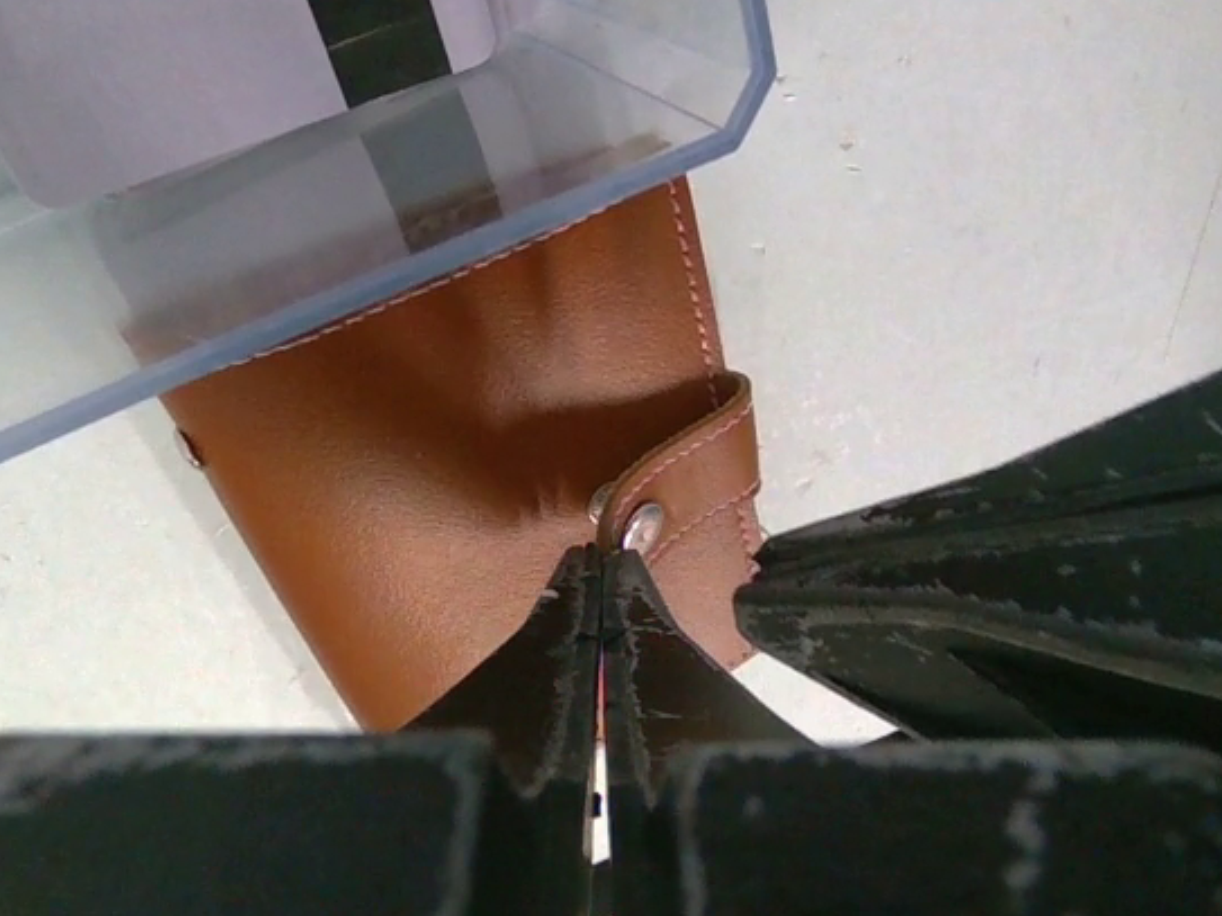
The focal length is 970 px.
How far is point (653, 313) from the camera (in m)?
0.148
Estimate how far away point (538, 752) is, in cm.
7.6
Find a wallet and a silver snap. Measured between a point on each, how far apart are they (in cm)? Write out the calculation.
Wallet: pixel (505, 419), depth ≈ 14.6 cm
Silver snap: pixel (644, 525), depth ≈ 15.6 cm
Offset in the image plane ≈ 2.7 cm
Depth offset = 15.6 - 14.6 = 1.0 cm
Straight-line distance = √(offset in the image plane² + depth offset²) = √(2.7² + 1.0²) = 2.9 cm
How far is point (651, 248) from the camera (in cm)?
14.2
